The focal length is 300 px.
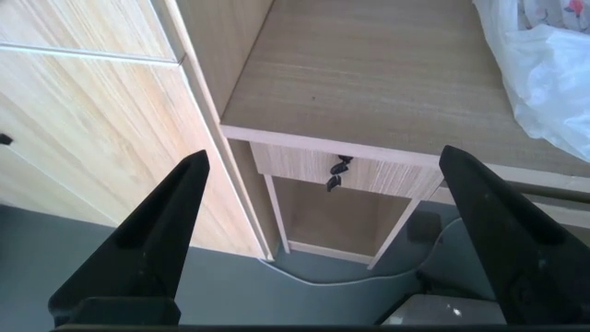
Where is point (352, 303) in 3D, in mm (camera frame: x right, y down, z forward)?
(187, 427, 979)

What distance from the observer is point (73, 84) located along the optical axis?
0.379 m

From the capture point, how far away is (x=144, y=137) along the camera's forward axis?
460 mm

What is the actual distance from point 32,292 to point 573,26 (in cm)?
154.7

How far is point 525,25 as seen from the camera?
0.380 meters

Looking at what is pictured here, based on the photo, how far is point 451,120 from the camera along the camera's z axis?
411mm

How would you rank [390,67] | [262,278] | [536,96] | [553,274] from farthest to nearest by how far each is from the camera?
[262,278] > [390,67] > [536,96] > [553,274]

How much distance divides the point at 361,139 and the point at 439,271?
32.45 inches

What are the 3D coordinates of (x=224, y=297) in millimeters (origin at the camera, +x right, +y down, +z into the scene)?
(-234, 420, 1011)

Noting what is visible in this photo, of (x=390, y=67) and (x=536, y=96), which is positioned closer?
(x=536, y=96)

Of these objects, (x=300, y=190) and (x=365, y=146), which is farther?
(x=300, y=190)

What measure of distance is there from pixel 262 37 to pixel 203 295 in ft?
2.817

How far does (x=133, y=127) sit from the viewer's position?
441 millimetres

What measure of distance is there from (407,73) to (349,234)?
1.986 feet

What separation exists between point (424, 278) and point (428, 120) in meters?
0.771

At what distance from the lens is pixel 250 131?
0.414 m

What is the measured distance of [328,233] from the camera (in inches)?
37.76

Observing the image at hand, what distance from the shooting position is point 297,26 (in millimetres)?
525

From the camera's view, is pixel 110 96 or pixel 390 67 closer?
pixel 110 96

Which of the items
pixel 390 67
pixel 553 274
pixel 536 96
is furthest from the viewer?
pixel 390 67

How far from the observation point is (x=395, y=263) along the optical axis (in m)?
1.032

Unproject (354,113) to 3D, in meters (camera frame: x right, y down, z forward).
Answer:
(0.082, -0.079, 0.418)
